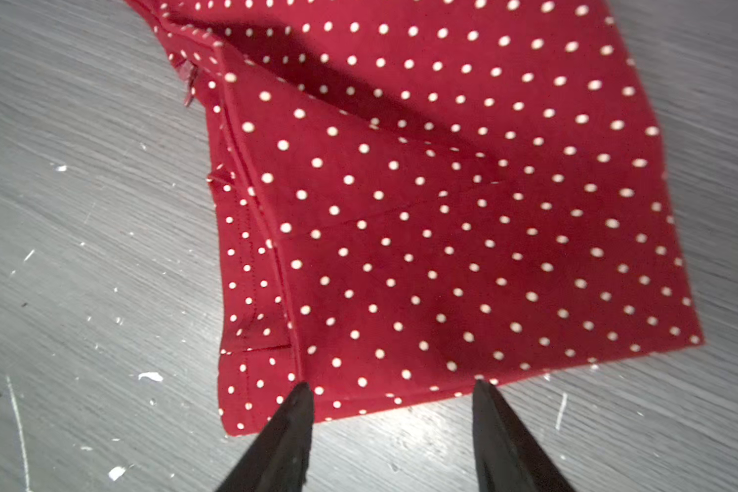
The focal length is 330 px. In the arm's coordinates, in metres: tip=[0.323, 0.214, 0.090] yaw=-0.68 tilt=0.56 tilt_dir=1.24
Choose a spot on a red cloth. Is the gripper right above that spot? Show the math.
Red cloth: at (446, 229)
Going straight down, the gripper lands at: (417, 338)
Gap right in the picture: about 0.013 m
Gap up in the picture: about 0.046 m
Picture right, in the arm's axes = (cos(yaw), sin(yaw)) = (cos(-0.68), sin(-0.68)) = (0.778, -0.629)
Picture up, in the arm's axes = (-sin(yaw), cos(yaw)) = (0.629, 0.778)
Move = gap right * picture right + gap up * picture up = 0.013 * (0.778, -0.629) + 0.046 * (0.629, 0.778) = (0.039, 0.028) m
New position = tip + move = (0.323, 0.214) + (0.039, 0.028) = (0.362, 0.242) m
Distance to move = sqrt(0.039^2 + 0.028^2) = 0.048 m
Lined up (within 0.02 m)? 0.048 >= 0.02, so no
